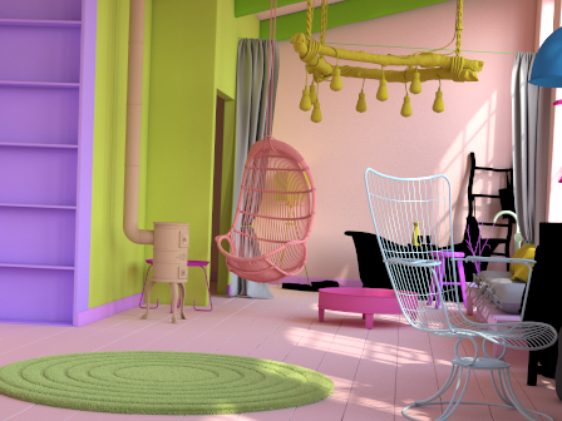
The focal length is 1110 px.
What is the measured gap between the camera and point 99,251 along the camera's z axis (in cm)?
924

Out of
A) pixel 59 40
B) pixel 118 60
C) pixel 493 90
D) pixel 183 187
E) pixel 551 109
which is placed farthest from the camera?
pixel 493 90

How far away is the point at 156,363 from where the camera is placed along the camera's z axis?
21.5 ft

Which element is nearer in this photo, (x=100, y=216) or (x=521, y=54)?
(x=100, y=216)

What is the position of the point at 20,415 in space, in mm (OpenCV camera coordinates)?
(-1209, 954, 5154)

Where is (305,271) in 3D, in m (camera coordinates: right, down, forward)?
(0.31, 0.77, 13.92)

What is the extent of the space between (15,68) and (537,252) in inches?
179

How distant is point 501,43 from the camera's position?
1365cm

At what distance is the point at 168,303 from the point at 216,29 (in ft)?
8.76

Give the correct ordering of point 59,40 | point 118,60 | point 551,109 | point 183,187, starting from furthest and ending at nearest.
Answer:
1. point 551,109
2. point 183,187
3. point 118,60
4. point 59,40

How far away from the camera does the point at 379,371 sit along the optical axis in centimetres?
695

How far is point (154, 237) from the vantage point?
9.31 metres

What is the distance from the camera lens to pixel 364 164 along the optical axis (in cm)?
1383

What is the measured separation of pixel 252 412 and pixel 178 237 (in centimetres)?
398

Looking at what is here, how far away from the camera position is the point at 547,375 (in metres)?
6.97

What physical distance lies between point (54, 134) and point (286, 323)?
2.49 m

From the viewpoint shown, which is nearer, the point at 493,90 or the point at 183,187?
the point at 183,187

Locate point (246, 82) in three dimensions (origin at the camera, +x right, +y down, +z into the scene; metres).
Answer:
(-0.37, -1.38, 12.10)

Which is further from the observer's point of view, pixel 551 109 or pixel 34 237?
pixel 551 109

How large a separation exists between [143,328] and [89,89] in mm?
1917

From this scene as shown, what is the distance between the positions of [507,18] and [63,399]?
380 inches

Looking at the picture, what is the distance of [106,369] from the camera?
628cm

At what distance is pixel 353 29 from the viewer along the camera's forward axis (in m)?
13.8
